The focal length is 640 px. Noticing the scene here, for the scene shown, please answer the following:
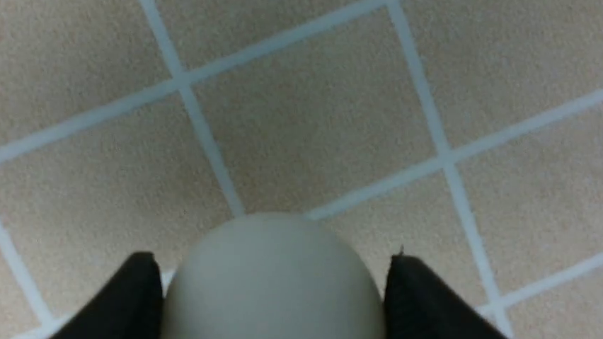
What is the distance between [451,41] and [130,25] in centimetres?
6.9

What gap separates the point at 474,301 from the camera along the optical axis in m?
0.156

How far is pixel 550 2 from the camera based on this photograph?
0.143m

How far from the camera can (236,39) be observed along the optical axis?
132 millimetres

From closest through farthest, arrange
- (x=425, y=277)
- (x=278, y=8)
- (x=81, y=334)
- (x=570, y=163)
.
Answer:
(x=81, y=334), (x=425, y=277), (x=278, y=8), (x=570, y=163)

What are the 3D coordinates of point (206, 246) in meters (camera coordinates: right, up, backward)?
(-0.016, -0.013, -0.108)

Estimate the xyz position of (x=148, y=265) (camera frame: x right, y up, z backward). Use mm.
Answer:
(-26, -16, -109)

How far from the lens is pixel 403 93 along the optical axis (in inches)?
5.56

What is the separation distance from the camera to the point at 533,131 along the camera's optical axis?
14.9cm

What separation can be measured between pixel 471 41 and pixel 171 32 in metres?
0.065

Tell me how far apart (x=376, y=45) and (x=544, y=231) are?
6.0 cm

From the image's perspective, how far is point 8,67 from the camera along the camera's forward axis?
4.90 inches

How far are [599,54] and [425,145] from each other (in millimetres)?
44

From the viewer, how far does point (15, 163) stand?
12.9 centimetres

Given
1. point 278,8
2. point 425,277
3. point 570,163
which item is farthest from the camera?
point 570,163

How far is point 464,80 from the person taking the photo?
0.143m

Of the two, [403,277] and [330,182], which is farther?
[330,182]

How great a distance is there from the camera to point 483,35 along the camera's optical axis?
142 millimetres

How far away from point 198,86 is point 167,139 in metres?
0.013

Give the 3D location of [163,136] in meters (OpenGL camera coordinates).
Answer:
(-0.029, 0.007, -0.133)

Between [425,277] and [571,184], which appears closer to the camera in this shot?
[425,277]

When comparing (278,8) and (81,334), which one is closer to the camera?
(81,334)
